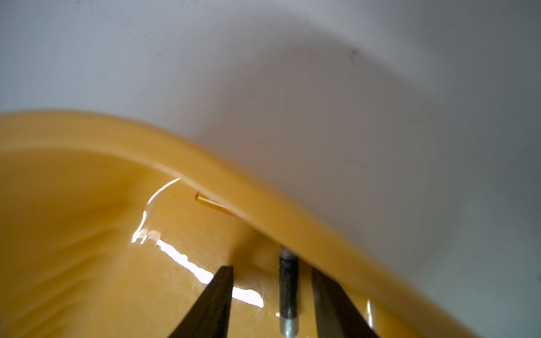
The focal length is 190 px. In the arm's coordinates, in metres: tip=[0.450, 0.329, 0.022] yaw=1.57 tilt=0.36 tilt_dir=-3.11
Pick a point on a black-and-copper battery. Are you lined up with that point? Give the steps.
Black-and-copper battery: at (288, 258)
Going straight down, the gripper lands at: (271, 271)
Gap right in the image ≈ 0.008 m
Gap up in the image ≈ 0.012 m
Image right, in the arm's axes = (cos(yaw), sin(yaw)) = (cos(1.57), sin(1.57)) = (0.001, 1.000)
Image up, in the arm's axes = (-sin(yaw), cos(yaw)) = (-1.000, 0.001)
Move = gap right · image right + gap up · image up = 0.008 · (0.001, 1.000) + 0.012 · (-1.000, 0.001) = (-0.012, 0.008) m
Goal = tip + move = (0.450, 0.329) + (-0.012, 0.008) = (0.438, 0.337) m
Distance to move = √((-0.012)² + 0.008²) = 0.014 m
Lined up (within 0.02 m)? 0.014 < 0.02, so yes
